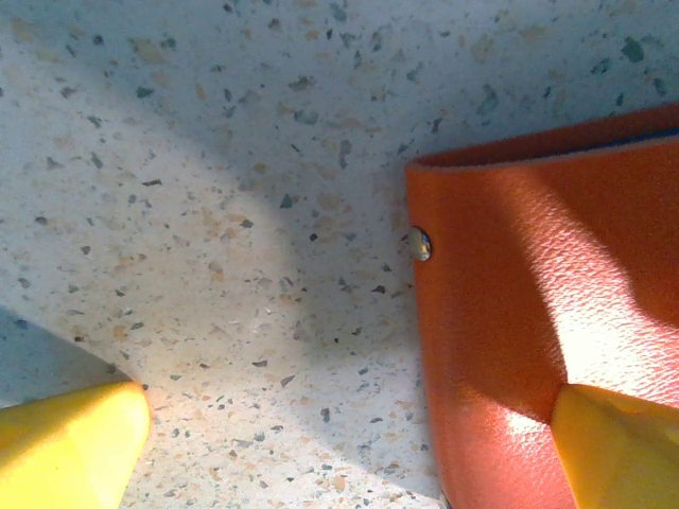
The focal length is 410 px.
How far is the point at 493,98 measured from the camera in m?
0.07

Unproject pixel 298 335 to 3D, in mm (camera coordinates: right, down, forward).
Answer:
(-9, 18, 90)

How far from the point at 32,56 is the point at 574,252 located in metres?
0.10

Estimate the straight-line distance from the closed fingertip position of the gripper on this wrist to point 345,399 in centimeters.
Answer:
0.5

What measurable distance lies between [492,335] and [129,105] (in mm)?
77

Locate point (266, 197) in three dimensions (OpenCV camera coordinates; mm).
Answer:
(-13, -10, 77)

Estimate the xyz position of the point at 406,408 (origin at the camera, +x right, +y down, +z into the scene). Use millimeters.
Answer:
(17, 38, 102)

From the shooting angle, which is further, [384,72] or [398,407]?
[398,407]

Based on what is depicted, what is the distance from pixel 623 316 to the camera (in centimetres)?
8.0

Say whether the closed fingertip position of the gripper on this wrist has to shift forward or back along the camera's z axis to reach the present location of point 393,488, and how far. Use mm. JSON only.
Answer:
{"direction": "forward", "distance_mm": 20}

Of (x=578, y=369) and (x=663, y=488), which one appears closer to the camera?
(x=663, y=488)

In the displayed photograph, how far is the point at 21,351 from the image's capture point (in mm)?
84

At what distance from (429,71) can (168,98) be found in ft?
0.15

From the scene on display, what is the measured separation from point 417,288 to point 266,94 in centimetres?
4.6

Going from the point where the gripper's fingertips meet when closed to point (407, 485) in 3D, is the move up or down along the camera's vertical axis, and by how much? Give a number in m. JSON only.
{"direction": "down", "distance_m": 0.030}

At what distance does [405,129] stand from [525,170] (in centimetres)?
2.2

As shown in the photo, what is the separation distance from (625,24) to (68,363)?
125mm

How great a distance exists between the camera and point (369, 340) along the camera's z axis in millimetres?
92

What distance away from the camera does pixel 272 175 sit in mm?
75

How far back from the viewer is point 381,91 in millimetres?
71

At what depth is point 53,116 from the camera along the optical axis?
67 mm

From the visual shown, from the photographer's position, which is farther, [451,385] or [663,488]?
[451,385]

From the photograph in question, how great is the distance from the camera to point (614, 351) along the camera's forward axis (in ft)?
0.28

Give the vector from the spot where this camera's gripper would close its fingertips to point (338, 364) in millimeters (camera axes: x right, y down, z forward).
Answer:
(-1, -9, 1)

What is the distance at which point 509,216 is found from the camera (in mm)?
68
